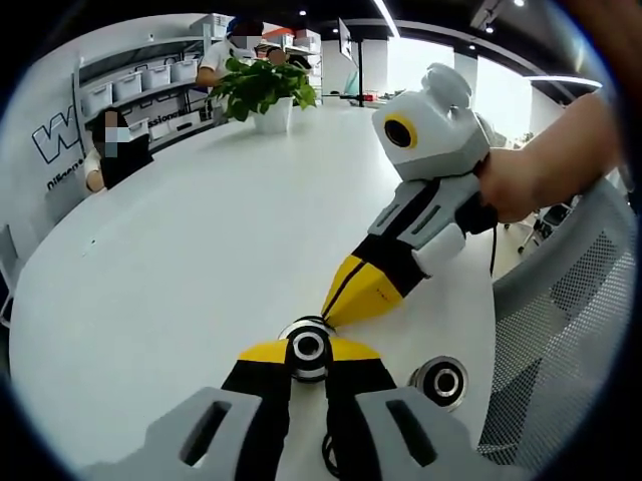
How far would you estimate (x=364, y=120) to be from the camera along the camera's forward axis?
0.824 metres

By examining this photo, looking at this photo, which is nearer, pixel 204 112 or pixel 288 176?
pixel 288 176

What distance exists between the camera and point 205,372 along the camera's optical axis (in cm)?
12.0

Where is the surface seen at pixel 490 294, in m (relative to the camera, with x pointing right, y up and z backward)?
(0.176, -0.051, -0.159)

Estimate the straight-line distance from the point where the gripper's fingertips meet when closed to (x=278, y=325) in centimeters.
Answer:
5.1

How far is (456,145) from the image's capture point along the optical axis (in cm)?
9.5

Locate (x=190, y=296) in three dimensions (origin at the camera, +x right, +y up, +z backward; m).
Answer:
(-0.121, -0.050, -0.172)

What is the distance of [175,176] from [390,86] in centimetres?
526.5

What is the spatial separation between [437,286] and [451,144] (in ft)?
0.424

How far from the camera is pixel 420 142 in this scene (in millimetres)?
115

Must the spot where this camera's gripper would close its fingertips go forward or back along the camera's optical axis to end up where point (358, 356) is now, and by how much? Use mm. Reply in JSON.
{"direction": "back", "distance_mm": 30}

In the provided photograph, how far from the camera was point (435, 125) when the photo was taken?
9.8 cm

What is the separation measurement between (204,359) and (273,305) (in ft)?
0.243

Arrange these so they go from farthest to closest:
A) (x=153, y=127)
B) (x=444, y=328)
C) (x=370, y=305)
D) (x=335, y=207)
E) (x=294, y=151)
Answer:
(x=153, y=127) → (x=294, y=151) → (x=335, y=207) → (x=444, y=328) → (x=370, y=305)

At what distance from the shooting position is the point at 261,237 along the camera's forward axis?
0.232 m

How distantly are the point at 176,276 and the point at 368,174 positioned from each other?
1.084 ft

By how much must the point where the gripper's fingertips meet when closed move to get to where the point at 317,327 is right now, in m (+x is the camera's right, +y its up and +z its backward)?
(-0.004, 0.004, -0.015)

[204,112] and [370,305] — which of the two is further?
[204,112]

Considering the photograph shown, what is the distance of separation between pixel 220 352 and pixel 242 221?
167mm

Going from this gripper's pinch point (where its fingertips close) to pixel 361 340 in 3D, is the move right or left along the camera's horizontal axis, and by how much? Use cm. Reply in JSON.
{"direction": "right", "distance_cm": 2.9}

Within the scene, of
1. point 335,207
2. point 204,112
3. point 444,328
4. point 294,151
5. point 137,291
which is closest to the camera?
point 444,328

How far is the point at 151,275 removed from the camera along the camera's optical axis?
0.623ft

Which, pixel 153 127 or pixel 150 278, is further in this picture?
pixel 153 127

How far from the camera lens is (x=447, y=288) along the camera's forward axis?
0.171m

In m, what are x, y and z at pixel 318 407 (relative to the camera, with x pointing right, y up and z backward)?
(0.001, -0.104, -0.106)

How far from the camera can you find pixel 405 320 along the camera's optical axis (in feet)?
0.498

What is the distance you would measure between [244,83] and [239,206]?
1.696ft
